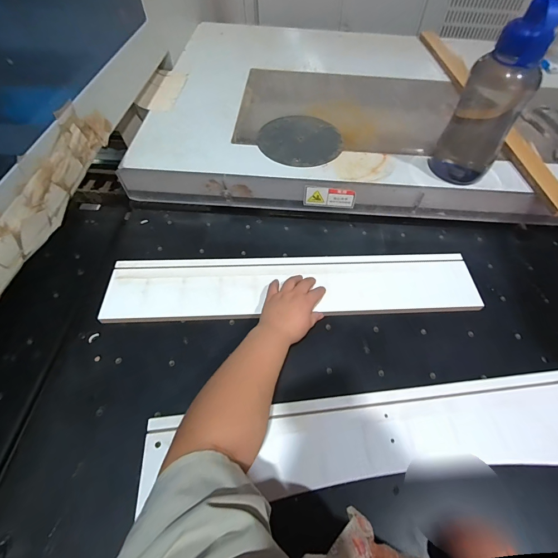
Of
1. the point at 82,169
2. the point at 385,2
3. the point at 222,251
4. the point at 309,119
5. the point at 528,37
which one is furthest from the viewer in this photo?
the point at 385,2

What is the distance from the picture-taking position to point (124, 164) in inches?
23.98

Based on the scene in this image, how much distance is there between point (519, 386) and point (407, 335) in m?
0.178

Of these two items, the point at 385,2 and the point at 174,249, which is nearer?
the point at 174,249

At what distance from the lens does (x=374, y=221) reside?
67.4cm

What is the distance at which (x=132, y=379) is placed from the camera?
50.1cm

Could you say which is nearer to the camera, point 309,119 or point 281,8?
point 309,119

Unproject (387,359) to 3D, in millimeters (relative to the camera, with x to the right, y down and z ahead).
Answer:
(179, 132, 506)

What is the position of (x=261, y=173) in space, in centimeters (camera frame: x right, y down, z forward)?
(-3.2, -20.2, 59.8)

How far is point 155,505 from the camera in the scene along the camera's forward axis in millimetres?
257

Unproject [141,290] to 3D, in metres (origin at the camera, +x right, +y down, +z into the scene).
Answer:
(-0.241, 0.019, 0.571)

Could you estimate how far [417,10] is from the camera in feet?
5.710

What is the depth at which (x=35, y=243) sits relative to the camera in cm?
44.2

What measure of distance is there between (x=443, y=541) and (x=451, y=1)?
2.472m

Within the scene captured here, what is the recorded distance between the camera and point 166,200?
2.163 ft

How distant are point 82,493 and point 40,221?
0.363 metres

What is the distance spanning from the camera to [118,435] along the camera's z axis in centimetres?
46.1

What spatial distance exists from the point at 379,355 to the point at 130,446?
0.387 metres

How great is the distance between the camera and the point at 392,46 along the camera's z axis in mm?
924

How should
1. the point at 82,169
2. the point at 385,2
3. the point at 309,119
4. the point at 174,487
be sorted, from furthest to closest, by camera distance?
the point at 385,2 → the point at 309,119 → the point at 82,169 → the point at 174,487

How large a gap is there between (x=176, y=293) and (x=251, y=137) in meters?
0.355

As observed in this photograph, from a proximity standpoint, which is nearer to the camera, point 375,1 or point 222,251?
point 222,251

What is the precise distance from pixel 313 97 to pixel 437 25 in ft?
5.600
